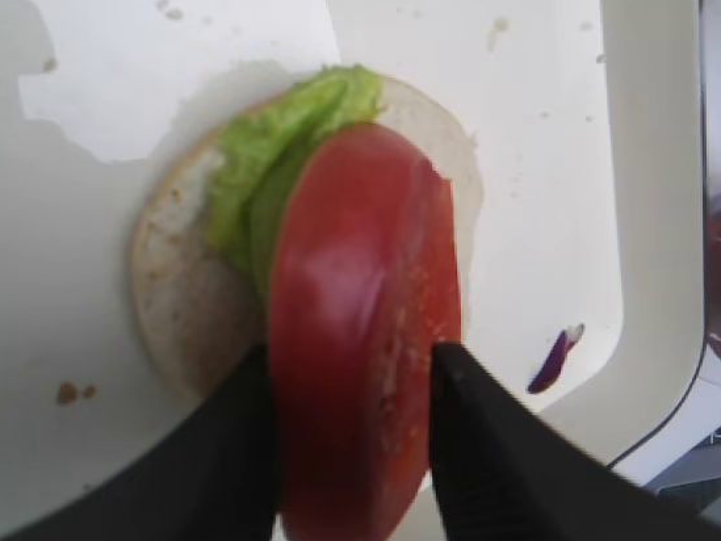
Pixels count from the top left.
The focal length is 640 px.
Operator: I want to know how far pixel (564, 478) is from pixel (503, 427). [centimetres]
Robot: 1.4 cm.
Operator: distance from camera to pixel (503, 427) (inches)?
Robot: 3.4 in.
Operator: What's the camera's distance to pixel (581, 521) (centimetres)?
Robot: 6.4 cm.
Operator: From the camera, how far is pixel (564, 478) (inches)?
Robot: 2.9 in.
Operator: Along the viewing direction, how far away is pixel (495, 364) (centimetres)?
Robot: 20.0 cm.
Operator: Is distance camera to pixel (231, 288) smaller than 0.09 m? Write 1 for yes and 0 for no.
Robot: 0
